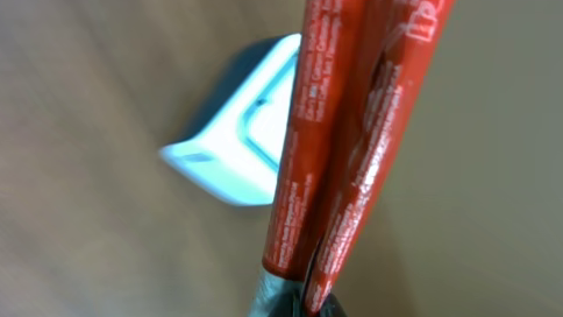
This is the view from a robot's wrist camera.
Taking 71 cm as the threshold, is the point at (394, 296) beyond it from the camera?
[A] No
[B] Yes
[A]

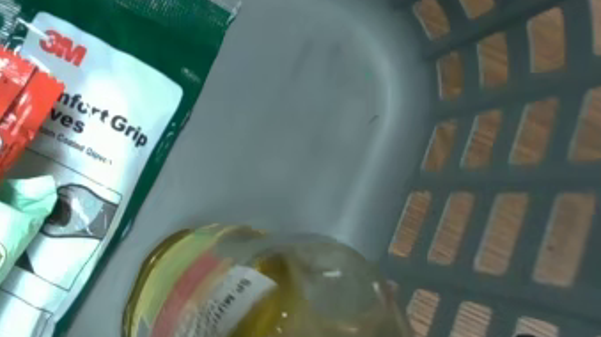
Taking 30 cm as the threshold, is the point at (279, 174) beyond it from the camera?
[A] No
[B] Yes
[A]

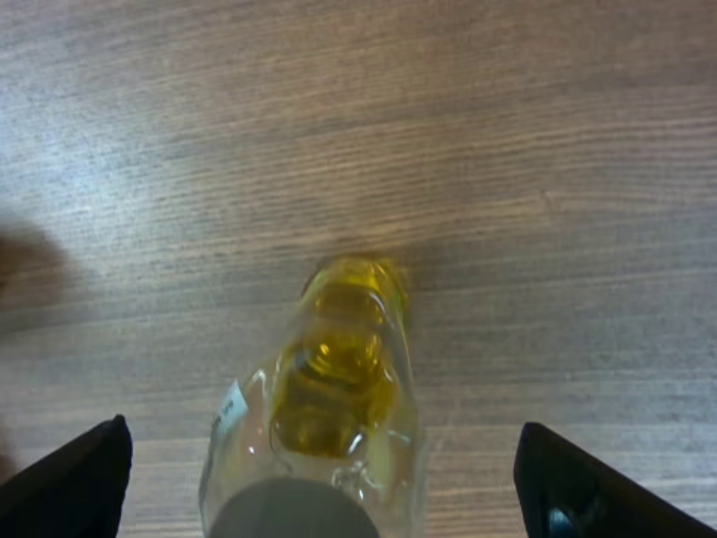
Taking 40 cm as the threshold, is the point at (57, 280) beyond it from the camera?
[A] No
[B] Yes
[A]

